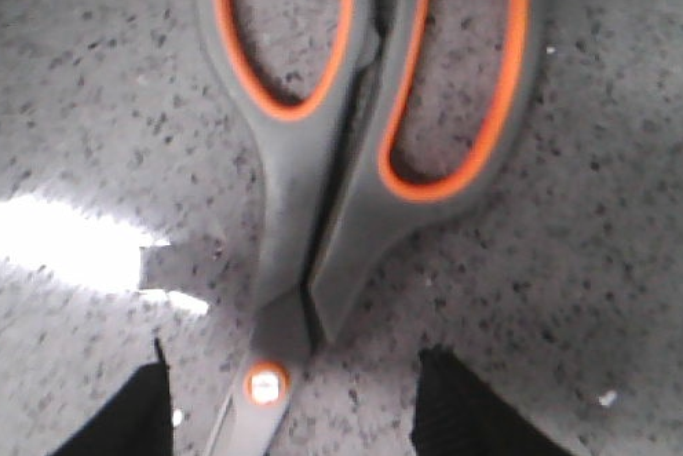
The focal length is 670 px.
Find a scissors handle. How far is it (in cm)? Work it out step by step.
Pixel: (380, 208)
Endpoints: (370, 109), (511, 146)
Size in pixels = sqrt((511 - 370)^2 + (146 - 109)^2) = 146 px
Physical size: about 3.3 cm
Distance from the camera = focal length * physical size / size in pixels = 670 * 3.3 / 146 = 15.1 cm
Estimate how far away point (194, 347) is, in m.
0.170
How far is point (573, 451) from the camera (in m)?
0.171
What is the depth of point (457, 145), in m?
0.160
